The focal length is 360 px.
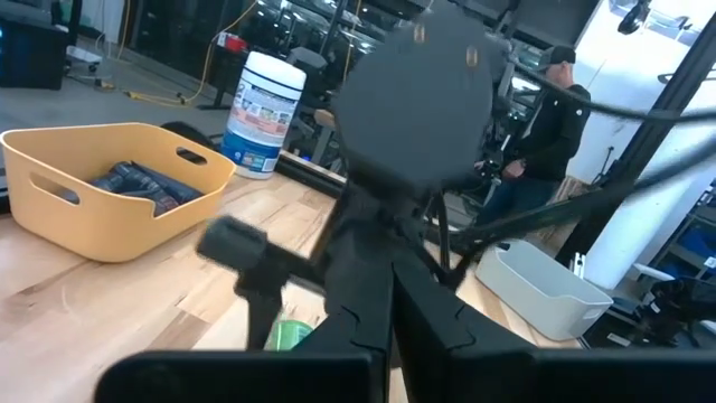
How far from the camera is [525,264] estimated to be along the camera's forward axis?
72.5 centimetres

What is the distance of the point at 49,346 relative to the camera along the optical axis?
0.24 metres

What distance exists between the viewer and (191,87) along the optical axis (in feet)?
15.51

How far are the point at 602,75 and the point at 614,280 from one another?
92.11 inches

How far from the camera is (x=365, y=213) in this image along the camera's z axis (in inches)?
8.19

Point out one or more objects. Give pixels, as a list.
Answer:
- person (565,101)

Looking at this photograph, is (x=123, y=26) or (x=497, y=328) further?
(x=123, y=26)

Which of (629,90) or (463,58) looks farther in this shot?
(629,90)

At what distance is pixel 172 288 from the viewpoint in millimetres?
339

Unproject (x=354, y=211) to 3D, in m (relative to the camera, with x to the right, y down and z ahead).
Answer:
(-0.004, 0.003, 0.211)

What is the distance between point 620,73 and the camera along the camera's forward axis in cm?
408.6

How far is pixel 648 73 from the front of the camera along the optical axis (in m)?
3.95

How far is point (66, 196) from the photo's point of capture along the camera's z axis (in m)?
0.32

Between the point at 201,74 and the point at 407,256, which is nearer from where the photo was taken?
the point at 407,256

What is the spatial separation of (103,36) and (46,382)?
17.486 ft

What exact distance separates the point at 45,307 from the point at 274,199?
389mm

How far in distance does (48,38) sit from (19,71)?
34.4 centimetres

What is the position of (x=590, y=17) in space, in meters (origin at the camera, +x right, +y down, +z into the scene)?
(2.789, -2.277, 4.347)
